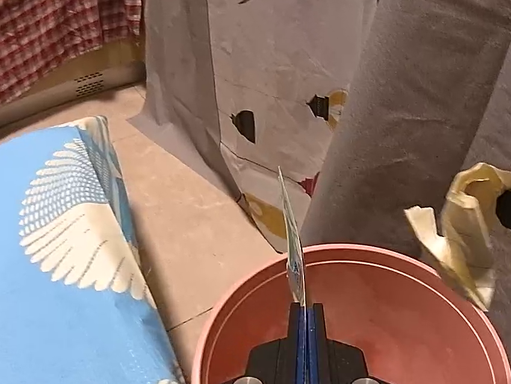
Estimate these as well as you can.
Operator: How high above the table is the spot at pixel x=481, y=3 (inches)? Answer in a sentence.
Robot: It's 7.1 inches up.
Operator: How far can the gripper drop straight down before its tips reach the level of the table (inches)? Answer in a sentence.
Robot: The drop is 3.6 inches.
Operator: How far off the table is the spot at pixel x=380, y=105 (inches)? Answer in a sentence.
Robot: Its height is 2.5 inches.
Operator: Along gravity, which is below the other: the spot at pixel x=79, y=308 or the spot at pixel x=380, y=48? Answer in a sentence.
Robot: The spot at pixel x=79, y=308 is lower.
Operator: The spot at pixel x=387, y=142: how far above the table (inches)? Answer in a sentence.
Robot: Its height is 1.2 inches.
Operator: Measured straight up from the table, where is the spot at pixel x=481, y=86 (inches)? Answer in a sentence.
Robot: It's 4.2 inches up.
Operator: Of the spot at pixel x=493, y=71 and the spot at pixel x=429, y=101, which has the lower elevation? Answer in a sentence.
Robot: It's the spot at pixel x=429, y=101.
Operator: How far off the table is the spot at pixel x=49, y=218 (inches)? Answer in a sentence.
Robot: Its height is 0.0 inches.
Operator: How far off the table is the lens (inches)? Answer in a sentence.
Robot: The camera is at 8.1 inches.
